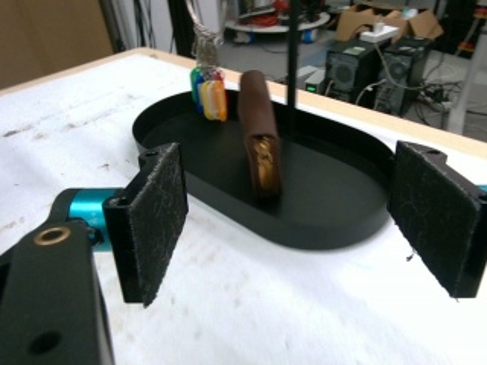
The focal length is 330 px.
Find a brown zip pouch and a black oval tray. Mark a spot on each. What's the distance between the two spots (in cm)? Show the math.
Brown zip pouch: pixel (256, 114), depth ≈ 25.7 cm
Black oval tray: pixel (327, 213), depth ≈ 28.6 cm
Gap across the image ≈ 10.0 cm
Depth gap = 28.6 - 25.7 = 2.9 cm
Straight-line distance = sqrt(gap across the image^2 + depth gap^2) = sqrt(10.0^2 + 2.9^2) = 10.4 cm
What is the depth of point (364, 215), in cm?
28.3
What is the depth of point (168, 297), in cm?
22.9
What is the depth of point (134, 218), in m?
0.071
